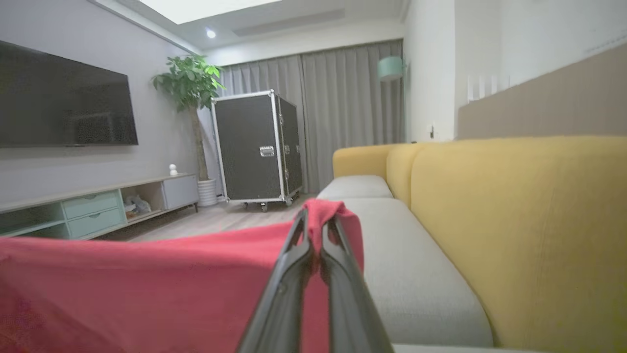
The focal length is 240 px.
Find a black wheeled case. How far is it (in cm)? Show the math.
Pixel: (255, 147)
Edges: (253, 93), (264, 208)
Apparent size = √((264 - 253)² + (208 - 93)²) = 116 px
True size ≈ 124.4 cm
Depth = focal length · true size / apparent size = 240 · 124.4 / 116 = 257.4 cm
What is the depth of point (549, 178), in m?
0.408
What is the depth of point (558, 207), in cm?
39.3
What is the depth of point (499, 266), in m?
0.504
